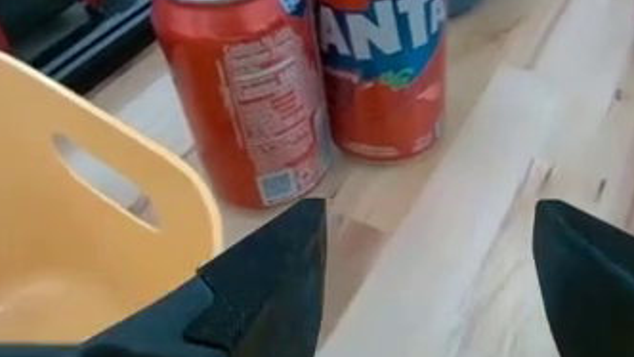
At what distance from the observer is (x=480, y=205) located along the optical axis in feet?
1.009

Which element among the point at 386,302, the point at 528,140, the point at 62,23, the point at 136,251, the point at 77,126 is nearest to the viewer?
the point at 77,126

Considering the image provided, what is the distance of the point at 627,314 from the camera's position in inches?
2.83

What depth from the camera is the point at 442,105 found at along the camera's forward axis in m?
0.322

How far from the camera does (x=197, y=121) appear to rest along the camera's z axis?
28.3cm

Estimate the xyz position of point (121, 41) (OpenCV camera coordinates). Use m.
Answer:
(-0.132, -0.094, 0.425)

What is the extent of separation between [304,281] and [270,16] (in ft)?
0.572

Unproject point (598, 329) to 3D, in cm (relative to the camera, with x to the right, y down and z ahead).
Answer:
(3.7, 2.0, 8.0)

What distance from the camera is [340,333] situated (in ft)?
0.892

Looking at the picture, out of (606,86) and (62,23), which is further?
(62,23)

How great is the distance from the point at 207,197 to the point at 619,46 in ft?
1.056

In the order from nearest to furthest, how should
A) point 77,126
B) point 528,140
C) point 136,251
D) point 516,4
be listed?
point 77,126 < point 136,251 < point 528,140 < point 516,4

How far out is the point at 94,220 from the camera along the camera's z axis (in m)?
0.253

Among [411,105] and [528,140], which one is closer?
[411,105]

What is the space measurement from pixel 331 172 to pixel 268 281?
0.859 ft

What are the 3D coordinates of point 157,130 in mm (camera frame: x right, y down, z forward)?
(-94, -29, 379)

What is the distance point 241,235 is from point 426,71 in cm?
12.2

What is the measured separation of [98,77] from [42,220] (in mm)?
164

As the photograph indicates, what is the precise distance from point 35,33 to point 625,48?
2166 mm

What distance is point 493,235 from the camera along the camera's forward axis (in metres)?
0.295

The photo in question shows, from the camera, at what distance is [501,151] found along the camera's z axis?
33.0cm

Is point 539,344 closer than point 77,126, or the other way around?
point 77,126

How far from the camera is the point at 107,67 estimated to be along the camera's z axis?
421 millimetres
